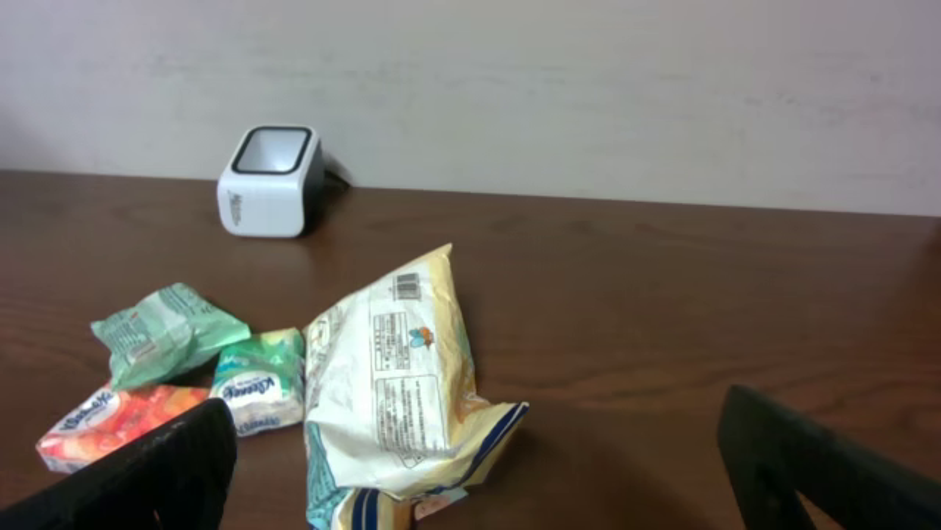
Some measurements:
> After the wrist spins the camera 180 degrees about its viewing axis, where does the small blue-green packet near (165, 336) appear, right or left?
right
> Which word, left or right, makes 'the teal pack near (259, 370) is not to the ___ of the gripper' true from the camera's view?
right
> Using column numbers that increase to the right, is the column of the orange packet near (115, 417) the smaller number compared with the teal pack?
yes
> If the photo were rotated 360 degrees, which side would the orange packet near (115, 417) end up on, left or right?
left
